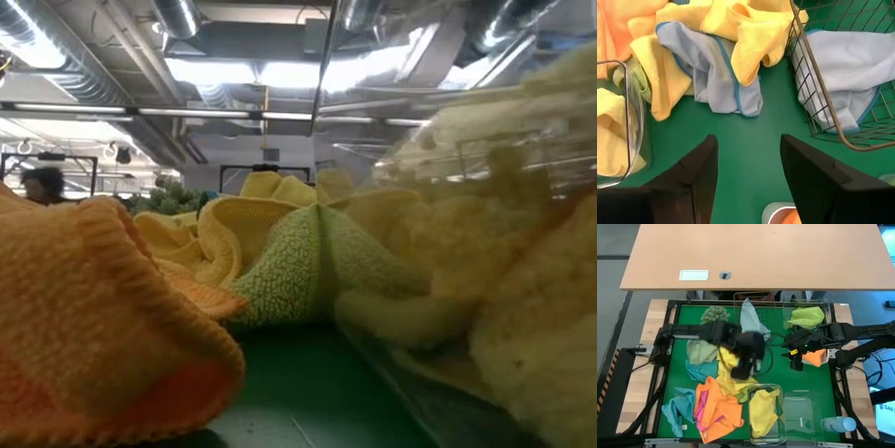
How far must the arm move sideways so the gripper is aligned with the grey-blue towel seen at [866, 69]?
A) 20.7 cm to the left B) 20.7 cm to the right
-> B)
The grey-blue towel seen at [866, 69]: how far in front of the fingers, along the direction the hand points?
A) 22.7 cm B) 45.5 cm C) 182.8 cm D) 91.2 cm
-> A)
